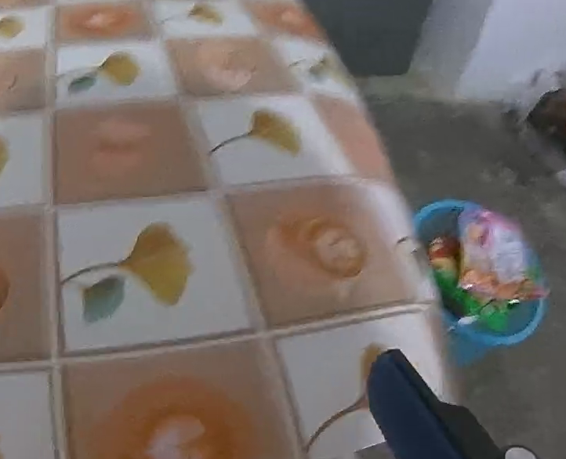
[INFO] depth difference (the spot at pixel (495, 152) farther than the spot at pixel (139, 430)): 108.8 cm
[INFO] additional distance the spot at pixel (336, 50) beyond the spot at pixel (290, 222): 96.8 cm
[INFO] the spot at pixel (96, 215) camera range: 25.2 cm
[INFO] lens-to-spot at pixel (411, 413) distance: 9.6 cm
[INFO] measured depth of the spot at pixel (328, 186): 29.9 cm
